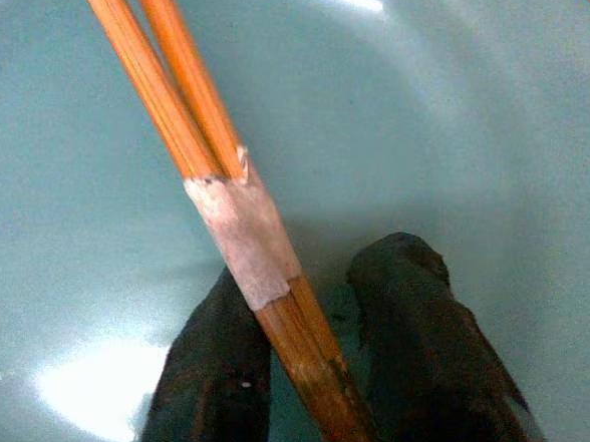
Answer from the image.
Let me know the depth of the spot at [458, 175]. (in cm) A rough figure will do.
11

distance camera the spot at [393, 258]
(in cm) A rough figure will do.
8

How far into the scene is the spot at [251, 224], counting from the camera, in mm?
74

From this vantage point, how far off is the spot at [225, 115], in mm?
79

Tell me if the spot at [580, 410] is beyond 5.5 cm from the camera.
yes

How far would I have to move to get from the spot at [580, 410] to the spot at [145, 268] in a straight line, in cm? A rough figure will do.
10

